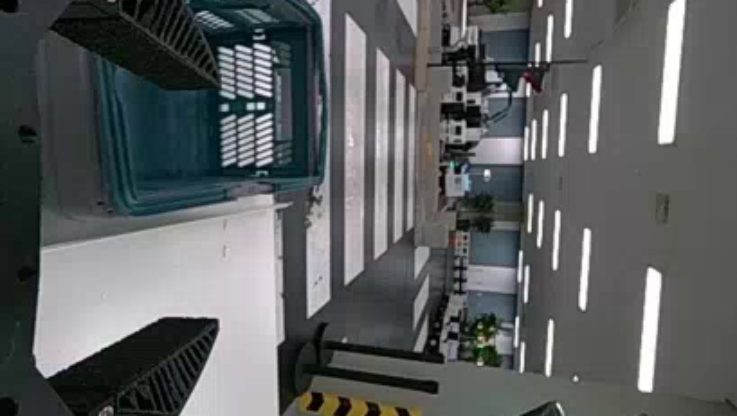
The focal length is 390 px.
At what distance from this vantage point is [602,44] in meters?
5.474

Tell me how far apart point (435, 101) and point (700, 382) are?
231.91 inches

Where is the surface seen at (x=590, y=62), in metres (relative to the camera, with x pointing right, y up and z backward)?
(3.445, 2.274, -6.006)

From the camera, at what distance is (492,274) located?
13862mm

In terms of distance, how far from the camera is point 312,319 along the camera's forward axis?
272.0 cm

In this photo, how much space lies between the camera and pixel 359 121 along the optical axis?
11.571 ft

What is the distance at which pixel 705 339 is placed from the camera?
9.118ft

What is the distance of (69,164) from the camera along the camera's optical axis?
0.208 m

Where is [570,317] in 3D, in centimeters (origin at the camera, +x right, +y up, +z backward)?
(344.6, -188.0, -666.0)

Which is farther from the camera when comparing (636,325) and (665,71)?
(636,325)

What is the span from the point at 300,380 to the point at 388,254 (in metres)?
2.510

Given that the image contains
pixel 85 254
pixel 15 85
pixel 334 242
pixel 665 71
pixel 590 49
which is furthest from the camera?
pixel 590 49

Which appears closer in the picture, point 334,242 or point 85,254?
point 85,254

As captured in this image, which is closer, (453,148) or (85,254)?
(85,254)

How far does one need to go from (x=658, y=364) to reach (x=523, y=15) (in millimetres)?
12827

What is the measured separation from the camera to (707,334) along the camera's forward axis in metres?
2.767

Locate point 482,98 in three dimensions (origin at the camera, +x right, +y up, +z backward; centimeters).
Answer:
(286.8, 278.4, -983.0)

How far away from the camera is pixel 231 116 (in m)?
0.514

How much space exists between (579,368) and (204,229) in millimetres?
6840

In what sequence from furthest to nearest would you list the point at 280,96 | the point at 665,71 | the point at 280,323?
1. the point at 665,71
2. the point at 280,323
3. the point at 280,96

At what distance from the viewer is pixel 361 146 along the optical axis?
3.636 m

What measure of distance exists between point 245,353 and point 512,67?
6321mm

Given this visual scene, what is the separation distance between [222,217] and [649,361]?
4381mm
